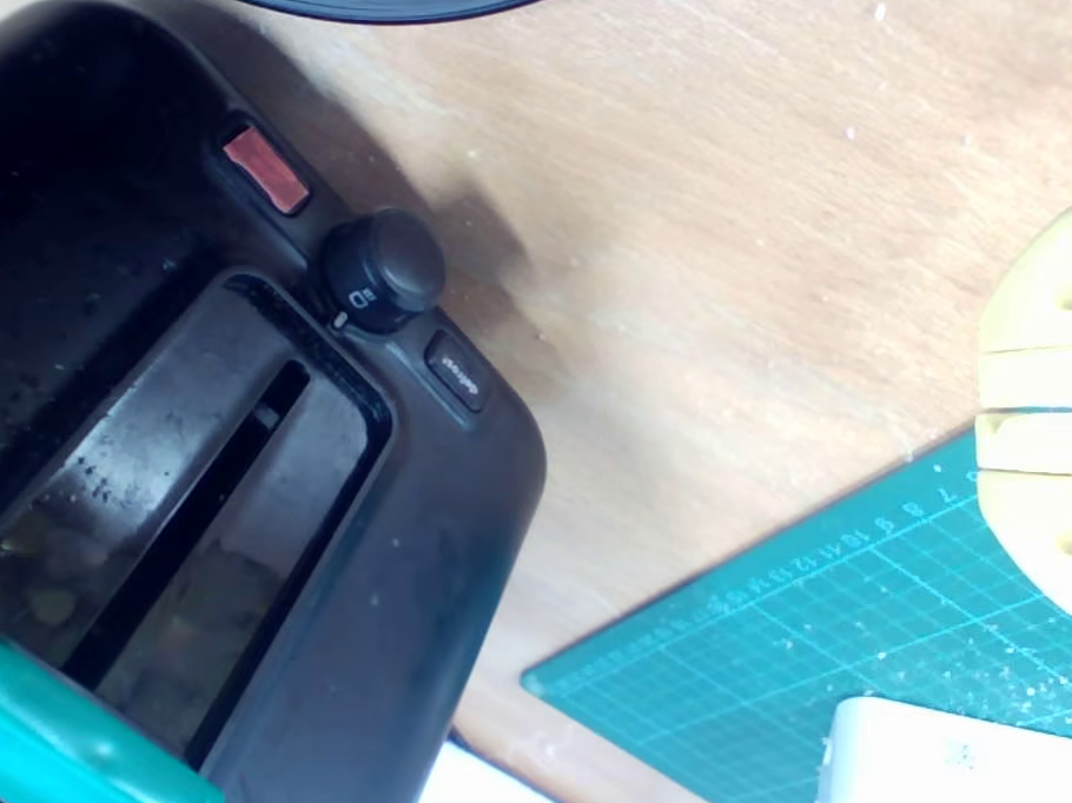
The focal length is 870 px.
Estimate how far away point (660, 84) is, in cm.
26.5
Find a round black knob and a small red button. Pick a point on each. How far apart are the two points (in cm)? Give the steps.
Round black knob: at (379, 260), depth: about 26.8 cm
Small red button: at (259, 160), depth: about 27.0 cm
Offset across the image: about 4.8 cm
Depth offset = 27.0 - 26.8 = 0.2 cm
Straight-line distance = sqrt(offset across the image^2 + depth offset^2) = sqrt(4.8^2 + 0.2^2) = 4.8 cm
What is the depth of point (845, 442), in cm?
33.4
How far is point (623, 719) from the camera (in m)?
0.544
